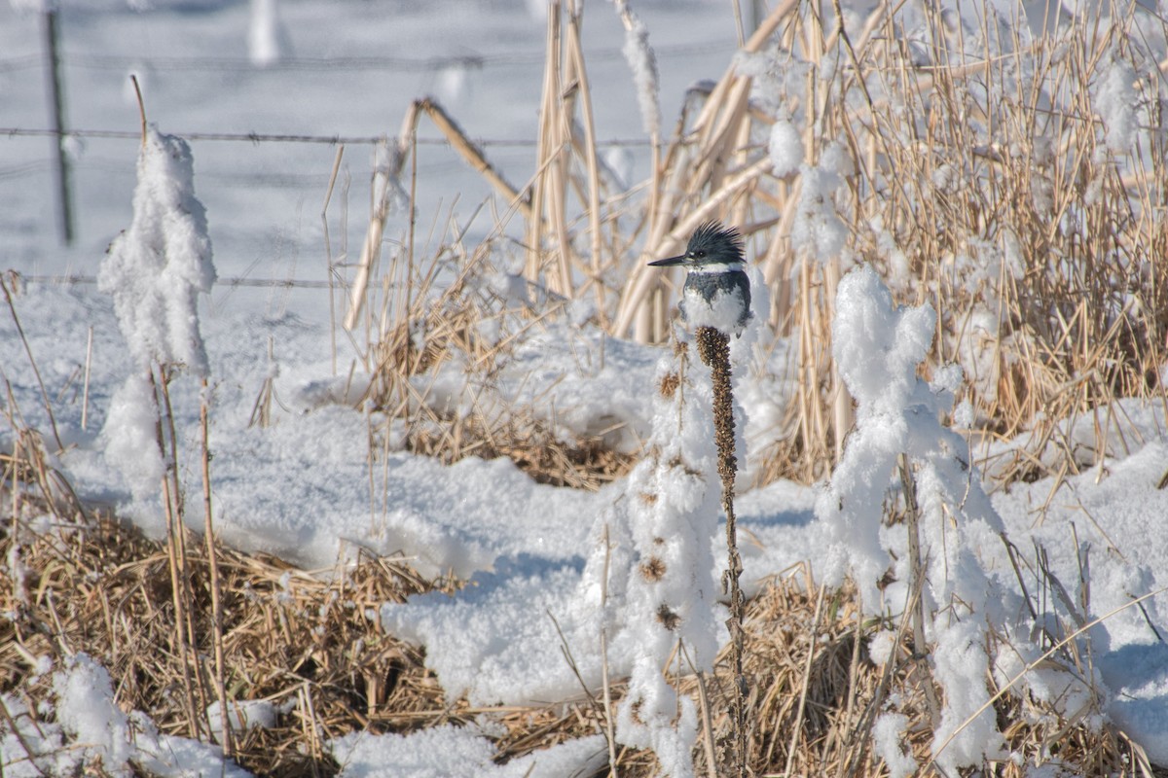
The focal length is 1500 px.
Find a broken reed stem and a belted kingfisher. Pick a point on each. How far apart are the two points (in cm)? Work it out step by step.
Broken reed stem: at (212, 569), depth ≈ 283.7 cm
Belted kingfisher: at (713, 279), depth ≈ 223.8 cm
Offset across the image ≈ 102.8 cm
Depth offset = 283.7 - 223.8 = 59.9 cm
Straight-line distance = √(offset across the image² + depth offset²) = √(102.8² + 59.9²) = 119.0 cm
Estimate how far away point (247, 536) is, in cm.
356.7
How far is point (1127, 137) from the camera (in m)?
3.728
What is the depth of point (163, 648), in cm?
335.5
